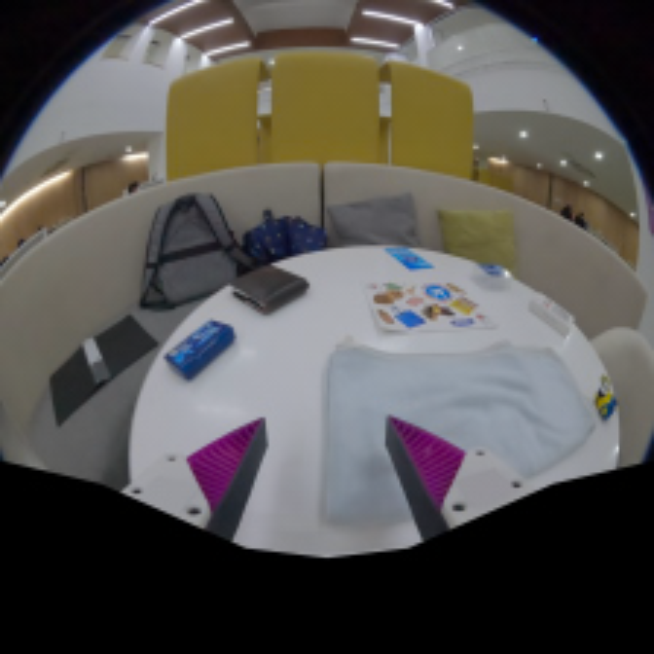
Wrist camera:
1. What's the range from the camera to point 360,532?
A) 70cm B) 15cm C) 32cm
B)
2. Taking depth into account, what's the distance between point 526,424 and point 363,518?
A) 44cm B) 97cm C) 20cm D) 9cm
C)
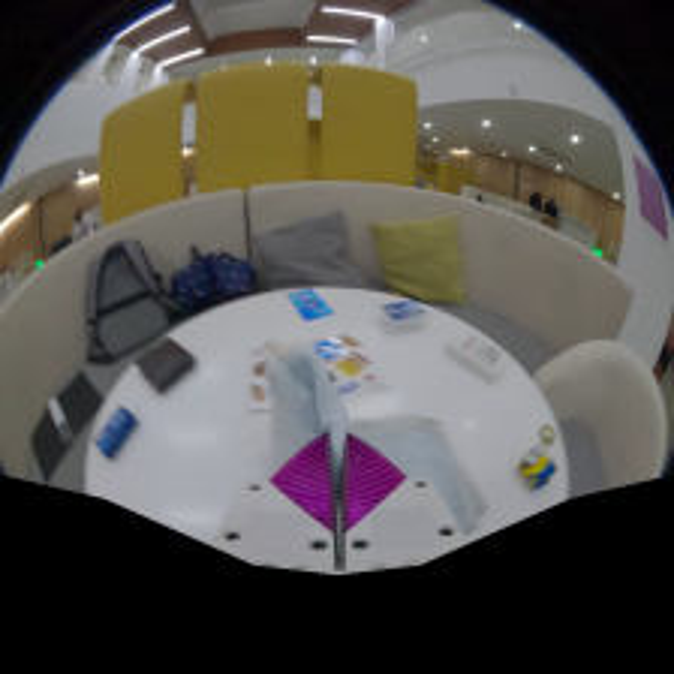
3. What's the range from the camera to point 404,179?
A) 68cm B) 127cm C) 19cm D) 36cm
B)
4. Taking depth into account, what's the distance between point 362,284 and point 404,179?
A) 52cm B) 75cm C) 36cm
B)
